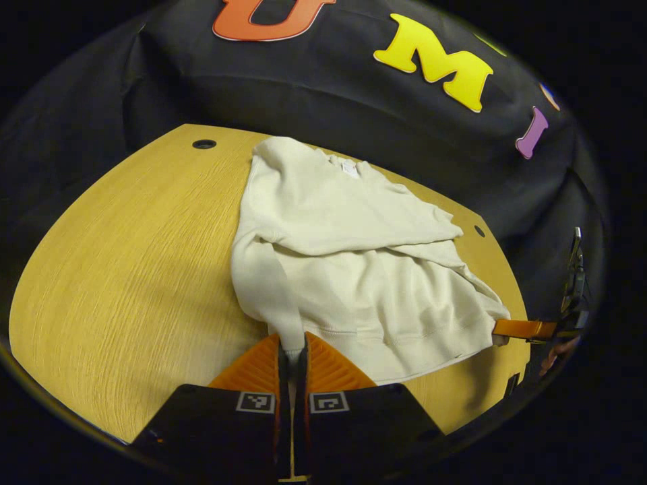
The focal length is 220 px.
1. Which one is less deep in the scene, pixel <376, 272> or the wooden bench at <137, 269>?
wooden bench at <137, 269>
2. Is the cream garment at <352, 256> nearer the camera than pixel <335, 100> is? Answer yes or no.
Yes.
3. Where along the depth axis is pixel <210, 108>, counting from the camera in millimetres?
369
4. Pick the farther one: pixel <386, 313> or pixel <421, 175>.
pixel <421, 175>
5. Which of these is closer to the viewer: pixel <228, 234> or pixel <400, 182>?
pixel <228, 234>
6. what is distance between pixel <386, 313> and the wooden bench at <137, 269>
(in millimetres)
259
